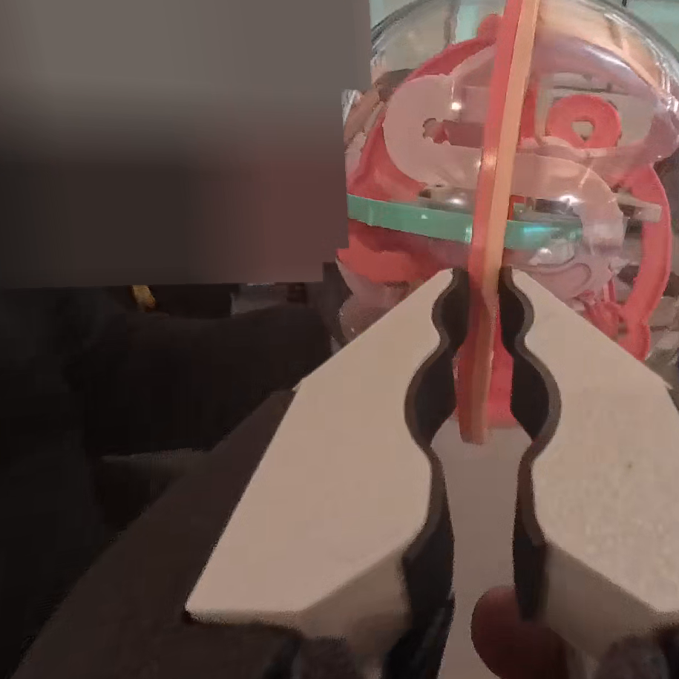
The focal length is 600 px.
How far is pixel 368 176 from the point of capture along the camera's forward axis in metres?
0.163

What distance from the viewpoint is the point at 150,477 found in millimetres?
617

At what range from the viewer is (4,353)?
0.396 meters

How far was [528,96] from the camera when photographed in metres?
0.147

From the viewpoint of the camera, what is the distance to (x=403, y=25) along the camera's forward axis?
174 millimetres

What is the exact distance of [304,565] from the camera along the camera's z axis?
0.233ft

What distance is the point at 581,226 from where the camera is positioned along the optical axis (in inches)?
5.73
